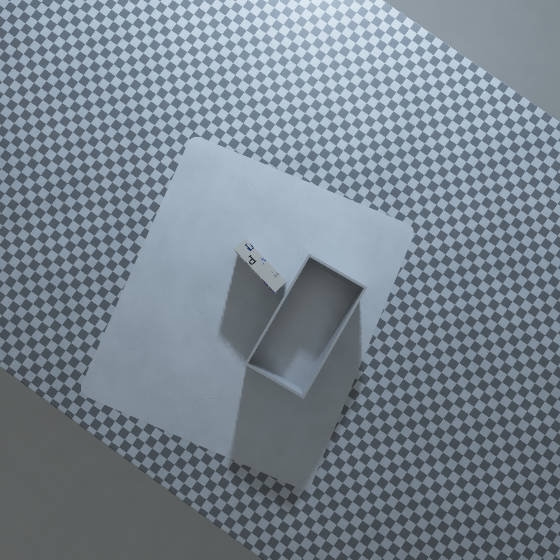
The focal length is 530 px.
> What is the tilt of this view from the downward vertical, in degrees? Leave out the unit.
3
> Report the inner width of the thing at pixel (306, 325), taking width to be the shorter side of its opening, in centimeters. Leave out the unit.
8.0
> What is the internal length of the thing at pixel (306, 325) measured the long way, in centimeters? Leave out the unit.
15.6
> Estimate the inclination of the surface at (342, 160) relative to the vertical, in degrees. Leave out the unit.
90
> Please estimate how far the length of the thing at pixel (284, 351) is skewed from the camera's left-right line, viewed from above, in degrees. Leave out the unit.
60
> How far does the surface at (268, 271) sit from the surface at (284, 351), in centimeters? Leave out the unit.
12.1
